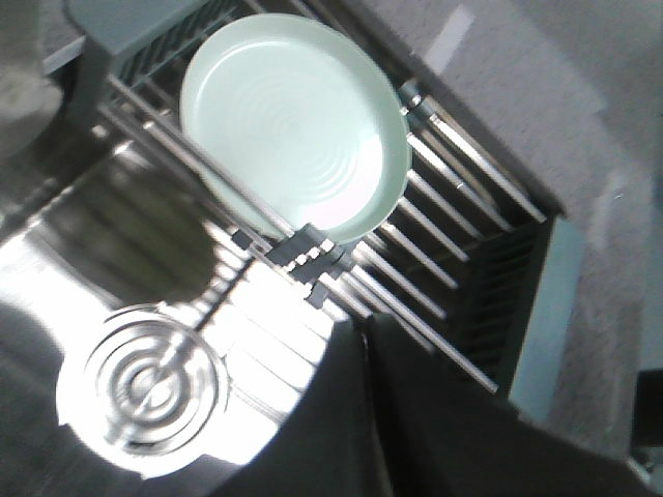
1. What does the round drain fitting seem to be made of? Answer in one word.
Metal
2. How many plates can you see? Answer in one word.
One
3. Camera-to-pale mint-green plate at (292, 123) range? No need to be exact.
401 mm
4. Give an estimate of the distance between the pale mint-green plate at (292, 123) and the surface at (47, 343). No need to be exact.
252 mm
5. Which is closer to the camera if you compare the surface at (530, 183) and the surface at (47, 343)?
the surface at (47, 343)
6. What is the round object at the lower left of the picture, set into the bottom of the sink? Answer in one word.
Drain
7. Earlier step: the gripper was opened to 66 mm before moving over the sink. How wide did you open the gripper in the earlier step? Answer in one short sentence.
I opened the gripper to 66 mm.
